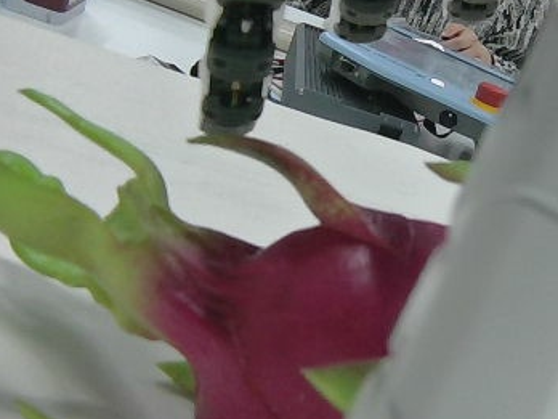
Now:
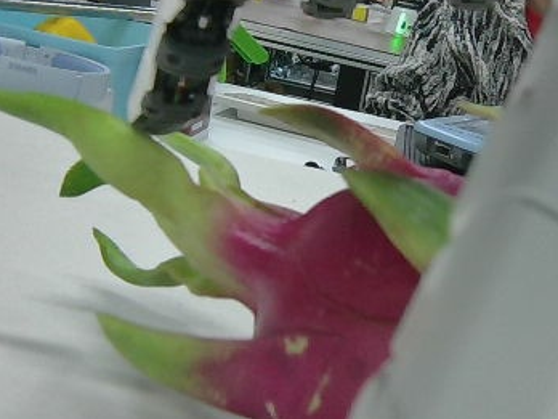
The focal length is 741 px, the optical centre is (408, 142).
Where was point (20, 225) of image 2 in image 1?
out of view
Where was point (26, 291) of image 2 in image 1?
out of view
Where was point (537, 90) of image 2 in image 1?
on the gripper
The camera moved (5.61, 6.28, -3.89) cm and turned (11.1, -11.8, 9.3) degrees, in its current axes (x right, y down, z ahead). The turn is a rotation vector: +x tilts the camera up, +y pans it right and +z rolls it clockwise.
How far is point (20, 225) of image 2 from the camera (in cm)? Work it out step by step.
In image 1: out of view, so can't triangulate
Estimated depth ≈ 32.7 cm
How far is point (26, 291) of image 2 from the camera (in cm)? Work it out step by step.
In image 1: out of view, so can't triangulate
Estimated depth ≈ 26.9 cm
